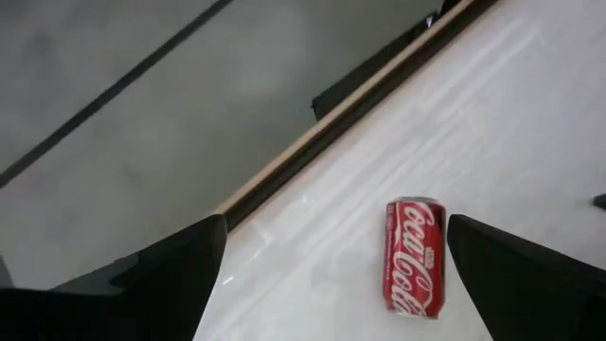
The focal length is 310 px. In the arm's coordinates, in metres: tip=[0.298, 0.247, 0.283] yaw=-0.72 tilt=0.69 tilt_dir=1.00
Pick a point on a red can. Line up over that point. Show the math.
Red can: at (415, 227)
Going straight down, the gripper lands at: (344, 263)
Offset right in the picture ≈ 0.075 m
Offset up in the picture ≈ 0.033 m
Picture right, in the arm's axes = (cos(yaw), sin(yaw)) = (cos(-0.72), sin(-0.72)) = (0.752, -0.659)
Picture up, in the arm's axes = (-sin(yaw), cos(yaw)) = (0.659, 0.752)
Move = offset right × picture right + offset up × picture up = 0.075 × (0.752, -0.659) + 0.033 × (0.659, 0.752) = (0.078, -0.025) m
Goal = tip + move = (0.298, 0.247) + (0.078, -0.025) = (0.376, 0.222) m
Distance to move = √(0.078² + (-0.025)²) = 0.082 m
Lined up before moving (within 0.02 m)? 0.082 ≥ 0.02, so no
